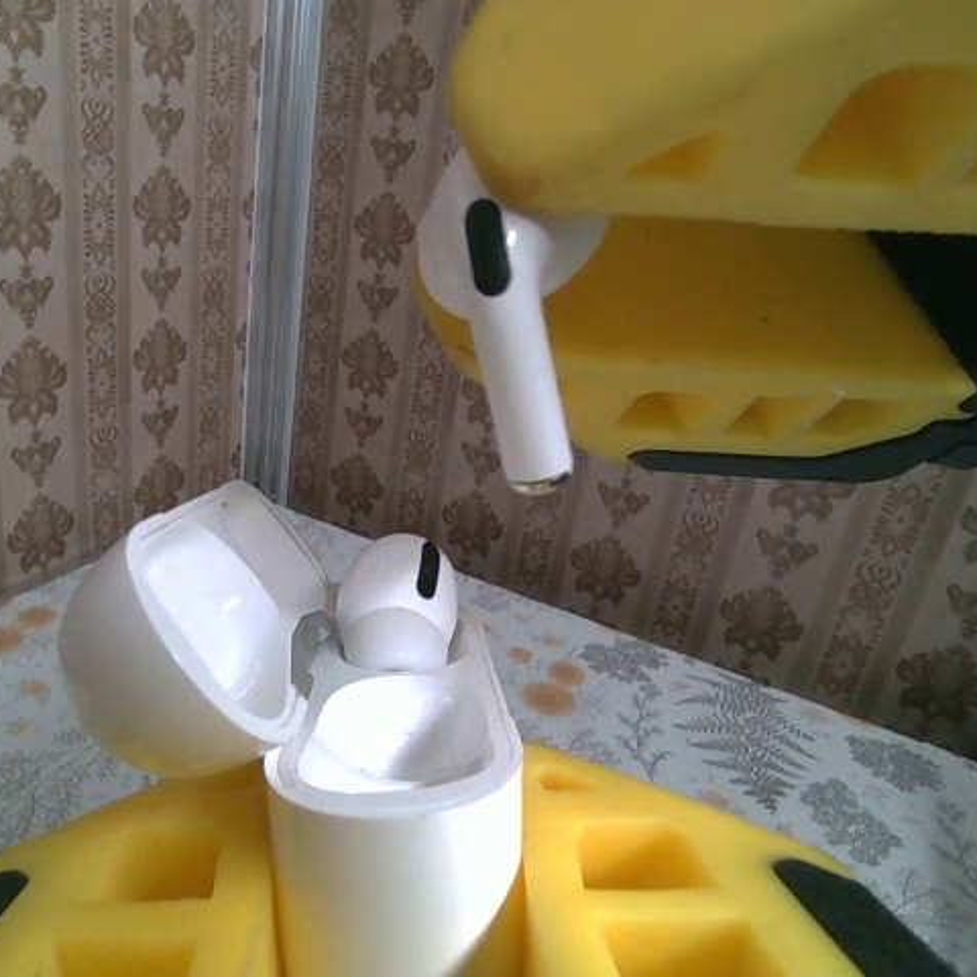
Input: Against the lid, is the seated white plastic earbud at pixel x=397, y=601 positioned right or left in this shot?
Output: right
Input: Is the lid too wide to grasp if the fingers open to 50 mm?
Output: nope
